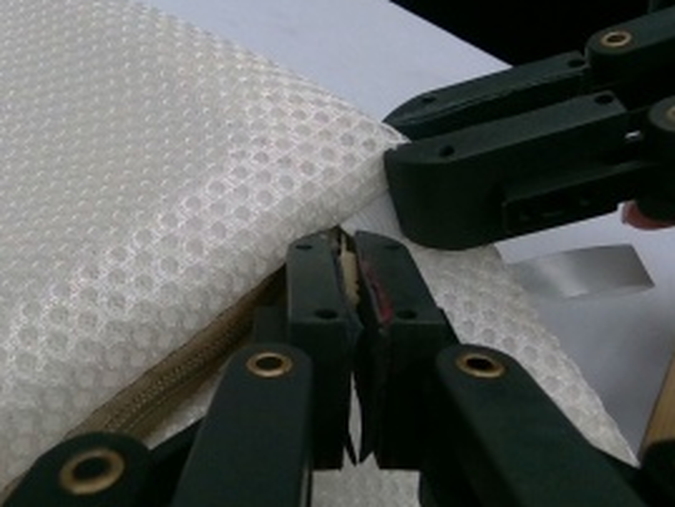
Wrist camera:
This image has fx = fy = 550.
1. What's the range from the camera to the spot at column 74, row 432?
Around 0.083 m.
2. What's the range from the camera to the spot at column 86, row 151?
Around 0.129 m.
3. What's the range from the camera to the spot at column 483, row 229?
Around 0.111 m.
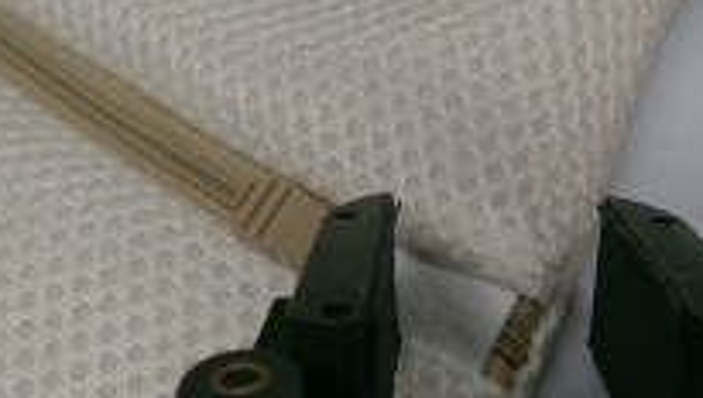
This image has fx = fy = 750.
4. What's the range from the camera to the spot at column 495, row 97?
Around 0.106 m.
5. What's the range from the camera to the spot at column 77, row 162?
Around 0.129 m.
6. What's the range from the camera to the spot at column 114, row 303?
Around 0.109 m.
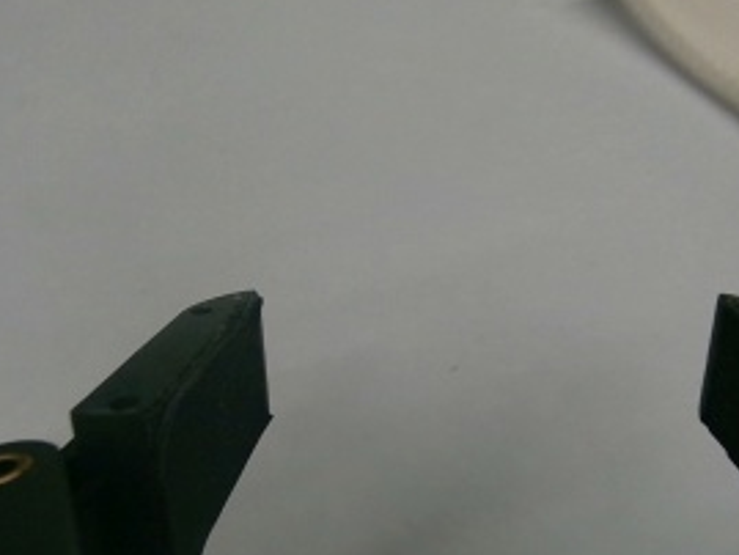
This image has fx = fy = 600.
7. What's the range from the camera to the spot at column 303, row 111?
Around 0.229 m.
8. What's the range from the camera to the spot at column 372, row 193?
Around 0.200 m.
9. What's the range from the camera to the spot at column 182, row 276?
Around 0.180 m.
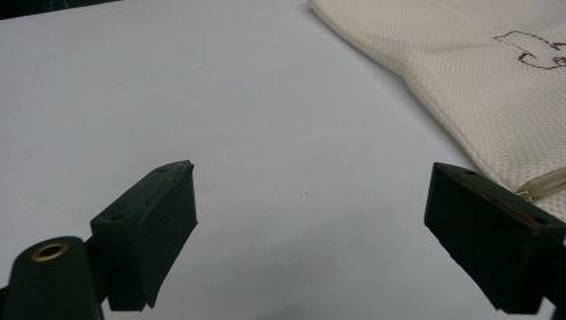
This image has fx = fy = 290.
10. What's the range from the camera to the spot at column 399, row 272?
Around 0.145 m.
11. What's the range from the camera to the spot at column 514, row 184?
Around 0.176 m.
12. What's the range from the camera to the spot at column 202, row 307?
Around 0.134 m.
